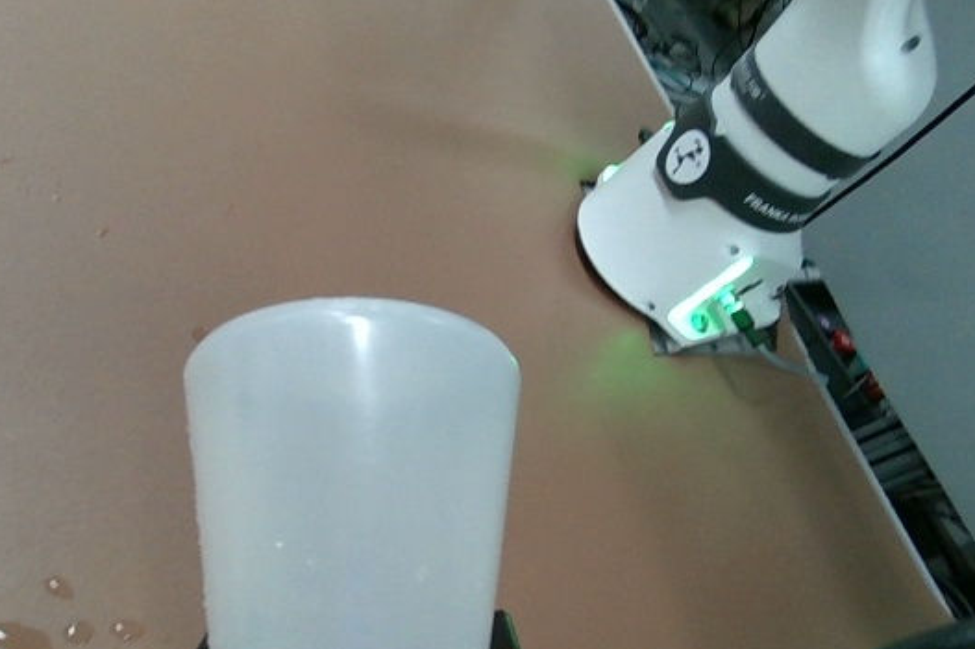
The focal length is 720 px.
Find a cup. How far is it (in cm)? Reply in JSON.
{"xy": [354, 418], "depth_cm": 11.9}
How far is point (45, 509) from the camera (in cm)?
33.3
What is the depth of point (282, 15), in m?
0.591
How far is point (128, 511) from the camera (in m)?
0.349
